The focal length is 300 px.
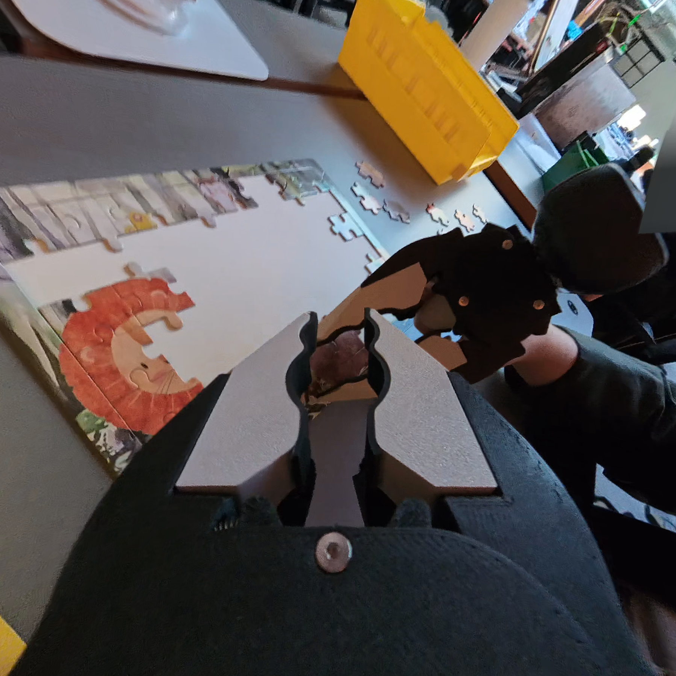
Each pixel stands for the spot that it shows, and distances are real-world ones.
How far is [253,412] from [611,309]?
1.345 m

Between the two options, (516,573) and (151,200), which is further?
(151,200)

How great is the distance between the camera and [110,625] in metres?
0.043

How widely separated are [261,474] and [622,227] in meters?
0.132

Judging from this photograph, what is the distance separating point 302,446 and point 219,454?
1.9 cm

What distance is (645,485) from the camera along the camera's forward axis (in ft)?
1.010

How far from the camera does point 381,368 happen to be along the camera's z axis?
98 mm

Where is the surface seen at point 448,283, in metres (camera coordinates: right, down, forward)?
(0.068, -0.034, 0.187)

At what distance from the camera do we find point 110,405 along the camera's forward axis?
157 millimetres

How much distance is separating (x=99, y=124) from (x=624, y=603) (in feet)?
2.096

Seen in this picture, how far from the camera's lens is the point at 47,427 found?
14.2 centimetres

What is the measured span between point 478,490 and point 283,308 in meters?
0.199

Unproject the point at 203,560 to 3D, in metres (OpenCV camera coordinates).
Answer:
(-0.022, 0.036, 0.049)

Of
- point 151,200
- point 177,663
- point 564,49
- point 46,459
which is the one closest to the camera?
point 177,663

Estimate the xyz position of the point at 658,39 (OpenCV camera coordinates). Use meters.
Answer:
(4.543, -4.229, 4.252)

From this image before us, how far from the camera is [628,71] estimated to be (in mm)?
4495

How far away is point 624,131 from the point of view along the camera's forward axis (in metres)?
3.470

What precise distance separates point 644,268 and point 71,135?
321 mm

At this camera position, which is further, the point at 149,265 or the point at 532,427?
the point at 532,427

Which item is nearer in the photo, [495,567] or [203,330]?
[495,567]

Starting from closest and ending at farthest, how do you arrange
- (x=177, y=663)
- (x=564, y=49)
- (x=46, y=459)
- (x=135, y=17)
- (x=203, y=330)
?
(x=177, y=663), (x=46, y=459), (x=203, y=330), (x=135, y=17), (x=564, y=49)

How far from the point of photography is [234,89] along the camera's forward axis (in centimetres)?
32.5

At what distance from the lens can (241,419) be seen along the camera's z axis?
0.079m
